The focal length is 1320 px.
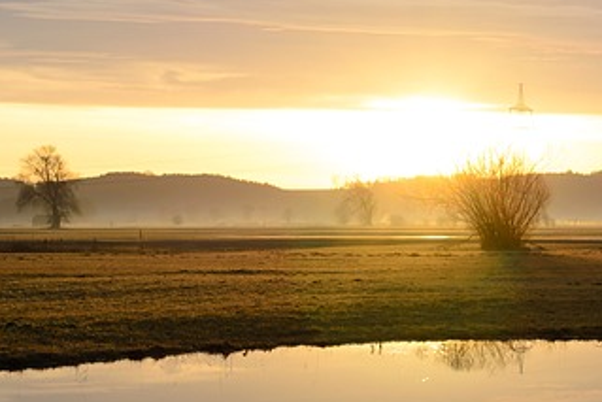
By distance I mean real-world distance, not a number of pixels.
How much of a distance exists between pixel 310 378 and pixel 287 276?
91.2 feet

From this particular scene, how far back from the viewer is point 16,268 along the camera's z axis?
209ft

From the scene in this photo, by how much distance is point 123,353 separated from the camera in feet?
112

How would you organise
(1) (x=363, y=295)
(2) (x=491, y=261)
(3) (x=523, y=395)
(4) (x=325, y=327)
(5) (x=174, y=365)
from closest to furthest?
(3) (x=523, y=395), (5) (x=174, y=365), (4) (x=325, y=327), (1) (x=363, y=295), (2) (x=491, y=261)

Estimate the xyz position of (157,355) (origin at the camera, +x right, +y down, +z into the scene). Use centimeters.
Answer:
(-365, 396, 3425)

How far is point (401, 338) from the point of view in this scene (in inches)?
1460

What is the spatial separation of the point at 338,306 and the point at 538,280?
1409cm

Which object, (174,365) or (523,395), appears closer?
(523,395)

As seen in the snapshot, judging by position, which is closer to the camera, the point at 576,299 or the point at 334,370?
the point at 334,370

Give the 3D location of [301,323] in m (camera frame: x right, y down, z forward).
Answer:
(0.01, 3.64, 39.28)

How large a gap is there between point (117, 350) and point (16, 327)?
422 cm

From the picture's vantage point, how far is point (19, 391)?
28094mm

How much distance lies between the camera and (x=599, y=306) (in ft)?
140

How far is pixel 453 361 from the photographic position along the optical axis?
107 feet

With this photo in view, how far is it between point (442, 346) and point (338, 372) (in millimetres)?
5827

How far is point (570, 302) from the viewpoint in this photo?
44.0 metres

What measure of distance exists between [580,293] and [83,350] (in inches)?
806

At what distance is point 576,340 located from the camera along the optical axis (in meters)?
36.4

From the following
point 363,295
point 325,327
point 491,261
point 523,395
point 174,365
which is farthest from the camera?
point 491,261

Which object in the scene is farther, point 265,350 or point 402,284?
point 402,284

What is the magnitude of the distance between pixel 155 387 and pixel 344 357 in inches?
256

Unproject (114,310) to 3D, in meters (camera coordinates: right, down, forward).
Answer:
(-5.81, 3.42, 41.97)

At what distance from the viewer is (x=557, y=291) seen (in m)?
48.4
